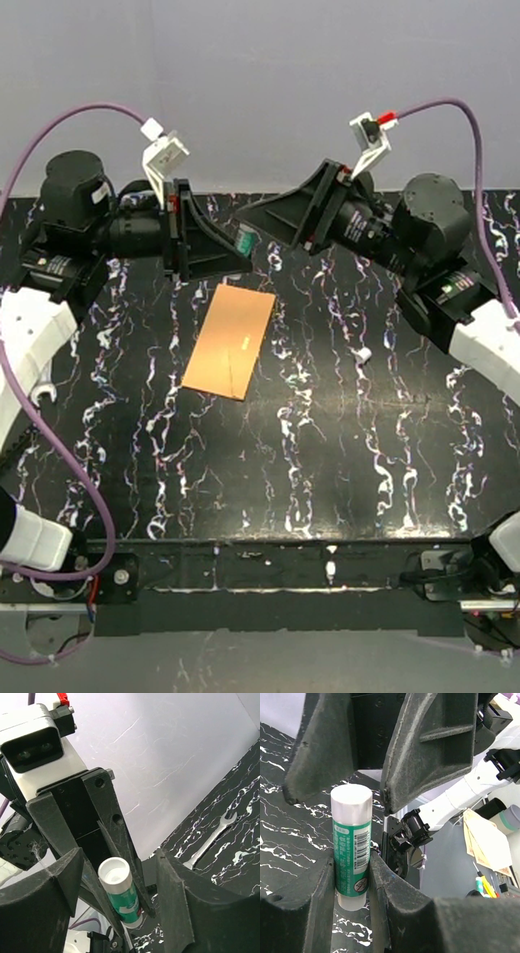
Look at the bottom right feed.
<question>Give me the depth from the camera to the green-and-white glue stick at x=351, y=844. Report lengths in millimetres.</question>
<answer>111 mm</answer>
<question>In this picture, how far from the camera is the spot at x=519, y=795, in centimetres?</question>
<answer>283.7 cm</answer>
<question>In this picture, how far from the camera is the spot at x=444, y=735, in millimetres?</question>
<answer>127 mm</answer>
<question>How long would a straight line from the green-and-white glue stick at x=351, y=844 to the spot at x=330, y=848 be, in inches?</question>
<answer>18.6 in</answer>
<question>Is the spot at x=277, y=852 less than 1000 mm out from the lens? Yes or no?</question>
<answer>yes</answer>
